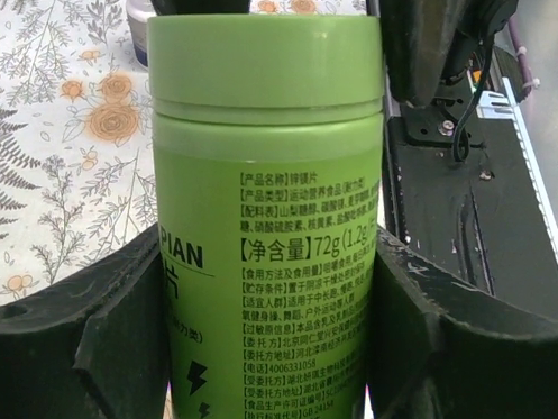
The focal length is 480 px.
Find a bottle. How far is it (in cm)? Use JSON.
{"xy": [267, 81], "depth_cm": 8.0}
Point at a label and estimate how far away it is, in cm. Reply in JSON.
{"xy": [267, 226], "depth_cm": 8.7}
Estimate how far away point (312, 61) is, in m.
0.081
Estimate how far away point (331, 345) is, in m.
0.097
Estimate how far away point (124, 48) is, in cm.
47.2
